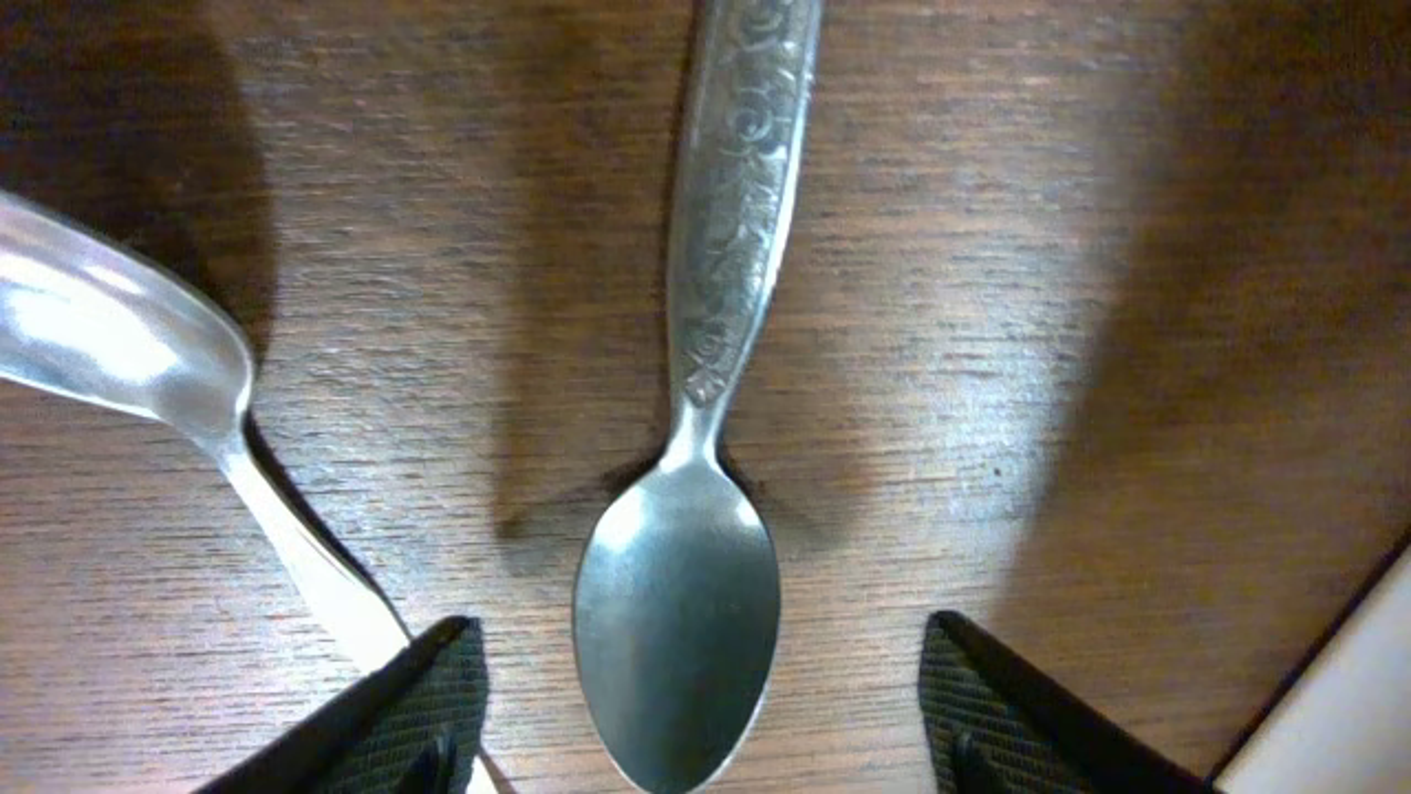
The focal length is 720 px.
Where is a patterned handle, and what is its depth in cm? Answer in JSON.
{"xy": [752, 80], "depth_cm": 7.0}
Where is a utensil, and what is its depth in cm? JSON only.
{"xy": [677, 574], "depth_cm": 9.6}
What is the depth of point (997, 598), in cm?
11.5
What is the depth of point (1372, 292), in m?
0.087
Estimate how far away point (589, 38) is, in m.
0.067
